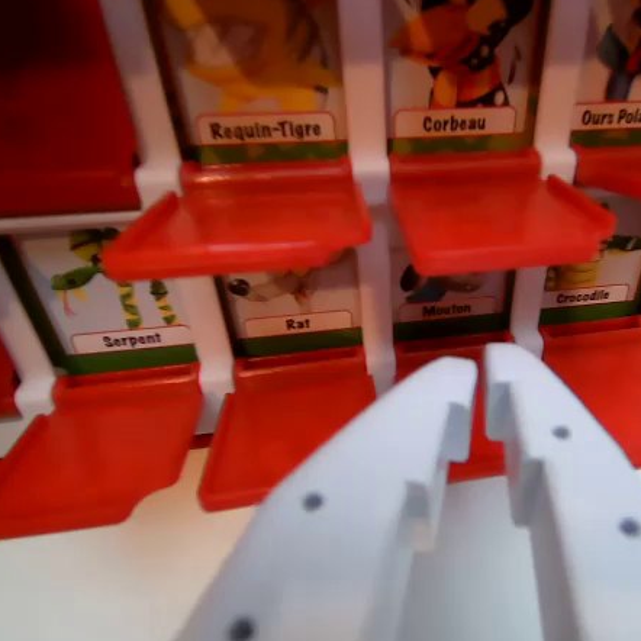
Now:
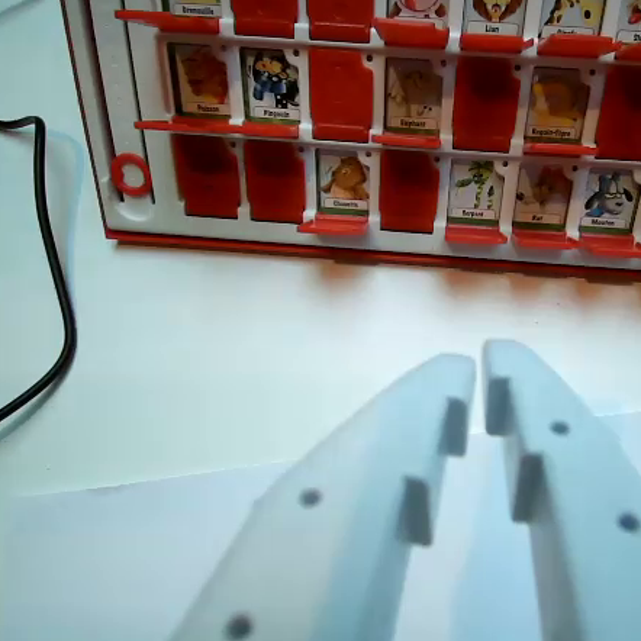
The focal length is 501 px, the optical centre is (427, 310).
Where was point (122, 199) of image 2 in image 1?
out of view
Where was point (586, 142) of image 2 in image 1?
[366, 150]
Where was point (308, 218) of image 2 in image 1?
out of view
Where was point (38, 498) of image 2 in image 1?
out of view
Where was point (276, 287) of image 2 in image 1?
out of view
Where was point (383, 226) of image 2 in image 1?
out of view
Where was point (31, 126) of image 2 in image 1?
out of view
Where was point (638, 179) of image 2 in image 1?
hidden
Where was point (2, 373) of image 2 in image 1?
out of view
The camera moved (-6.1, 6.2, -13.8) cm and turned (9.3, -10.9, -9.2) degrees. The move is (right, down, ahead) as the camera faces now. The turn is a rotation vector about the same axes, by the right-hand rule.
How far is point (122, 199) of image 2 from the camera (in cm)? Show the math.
Match in image 1: out of view, so can't triangulate
Estimated depth ≈ 24.2 cm
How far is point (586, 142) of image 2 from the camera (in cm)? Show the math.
Match in image 1: (366, 150)
Lens distortion: small
Corrected for the turn = (366, 150) rotated by (-9.3, 10.9, 9.2) degrees = (481, 236)
Disparity in x = 481 − 586 = -105 px
Pixels from centre = 481 − 427 = 54 px
Depth = (focal length × move right − pixels from centre × move ahead) ÷ disparity = (501 × (-6.1) − 54 × (-13.8)) ÷ (-105) = (-3056.1 − (-745.2)) ÷ (-105) = -2310.9 ÷ (-105) = 22.0 cm
